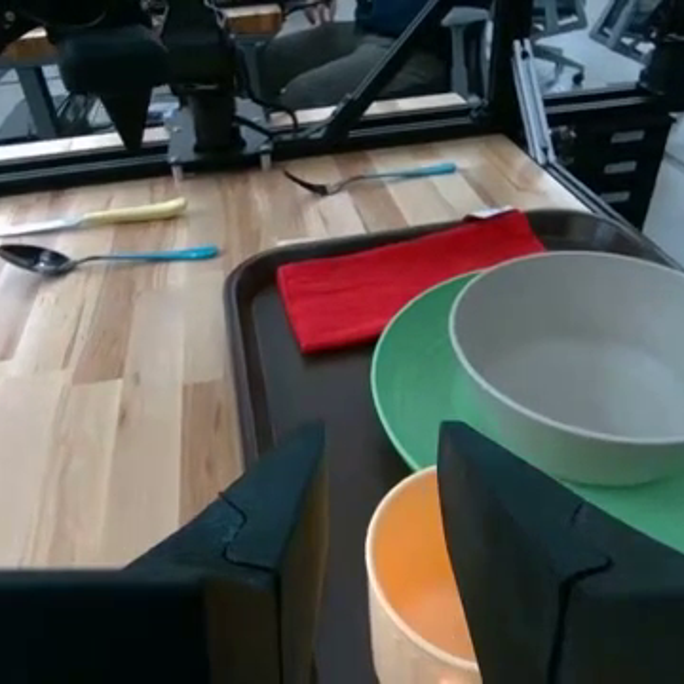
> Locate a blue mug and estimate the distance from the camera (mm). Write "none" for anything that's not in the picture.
none
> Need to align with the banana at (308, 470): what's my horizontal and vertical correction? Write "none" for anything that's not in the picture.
none
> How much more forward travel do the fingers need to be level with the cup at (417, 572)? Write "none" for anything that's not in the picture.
Close to 130 mm.
